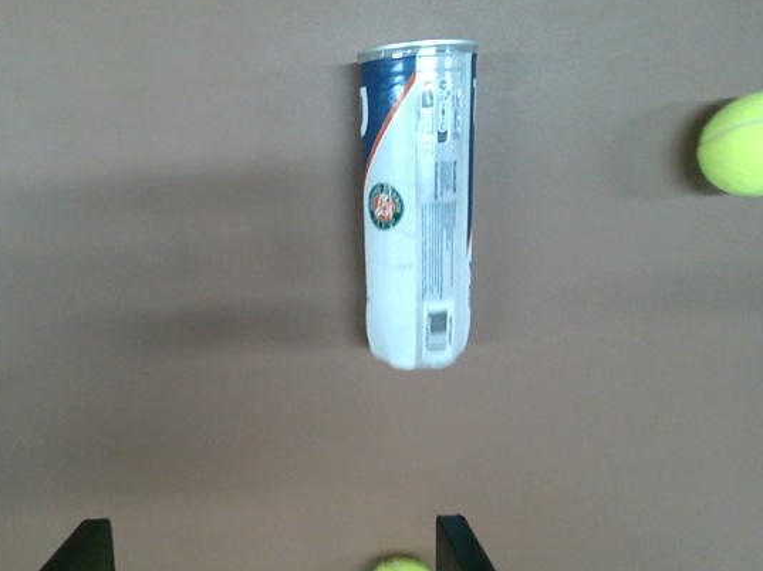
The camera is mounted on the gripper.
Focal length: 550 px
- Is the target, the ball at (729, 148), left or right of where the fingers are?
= right
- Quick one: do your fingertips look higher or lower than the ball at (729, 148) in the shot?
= lower
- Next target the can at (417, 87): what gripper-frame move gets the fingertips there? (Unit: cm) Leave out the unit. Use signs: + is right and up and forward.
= [7.4, 17.9, 17.7]
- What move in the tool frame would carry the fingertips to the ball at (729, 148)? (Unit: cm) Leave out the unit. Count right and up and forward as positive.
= [28.2, 15.1, 20.4]
